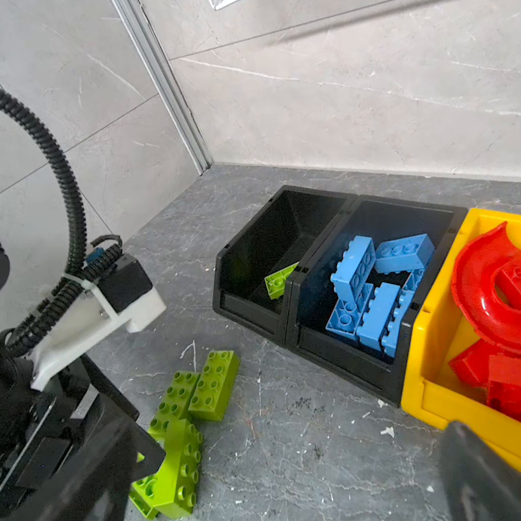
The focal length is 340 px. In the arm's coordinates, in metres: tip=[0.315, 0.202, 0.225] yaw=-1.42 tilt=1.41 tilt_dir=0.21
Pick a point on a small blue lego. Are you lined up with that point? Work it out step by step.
Small blue lego: pixel (369, 331)
Where the gripper would land if it went straight down: below the picture
Offset right in the picture: about 0.028 m
Offset up in the picture: about 0.162 m
Picture right, in the arm's axes = (cos(yaw), sin(yaw)) = (cos(-1.42), sin(-1.42)) = (0.150, -0.989)
Picture up, in the arm's axes = (-sin(yaw), cos(yaw)) = (0.989, 0.150)
Move = offset right * picture right + offset up * picture up = 0.028 * (0.150, -0.989) + 0.162 * (0.989, 0.150) = (0.164, -0.003) m
Target = tip + move = (0.315, 0.202) + (0.164, -0.003) = (0.479, 0.199) m
Length of the move = sqrt(0.164^2 + (-0.003)^2) = 0.164 m
Lined up (within 0.02 m)? 0.164 >= 0.02, so no
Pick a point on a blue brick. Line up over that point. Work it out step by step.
Blue brick: pixel (356, 266)
Where the gripper would land if it went straight down: below the picture
Offset right in the picture: about 0.029 m
Offset up in the picture: about 0.220 m
Picture right, in the arm's axes = (cos(yaw), sin(yaw)) = (cos(-1.42), sin(-1.42)) = (0.150, -0.989)
Picture up, in the arm's axes = (-sin(yaw), cos(yaw)) = (0.989, 0.150)
Move = offset right * picture right + offset up * picture up = 0.029 * (0.150, -0.989) + 0.220 * (0.989, 0.150) = (0.222, 0.004) m
Target = tip + move = (0.315, 0.202) + (0.222, 0.004) = (0.537, 0.206) m
Length of the move = sqrt(0.222^2 + 0.004^2) = 0.222 m
Lined up to begin with (within 0.02 m)? 0.222 >= 0.02, so no
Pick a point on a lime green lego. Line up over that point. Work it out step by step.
Lime green lego: pixel (210, 401)
Where the gripper would land if it went straight down: below the picture
Offset right in the picture: about -0.139 m
Offset up in the picture: about 0.137 m
Picture right, in the arm's axes = (cos(yaw), sin(yaw)) = (cos(-1.42), sin(-1.42)) = (0.150, -0.989)
Picture up, in the arm's axes = (-sin(yaw), cos(yaw)) = (0.989, 0.150)
Move = offset right * picture right + offset up * picture up = -0.139 * (0.150, -0.989) + 0.137 * (0.989, 0.150) = (0.115, 0.158) m
Target = tip + move = (0.315, 0.202) + (0.115, 0.158) = (0.430, 0.360) m
Length of the move = sqrt(0.115^2 + 0.158^2) = 0.195 m
Lined up to begin with (within 0.02 m)? 0.195 >= 0.02, so no
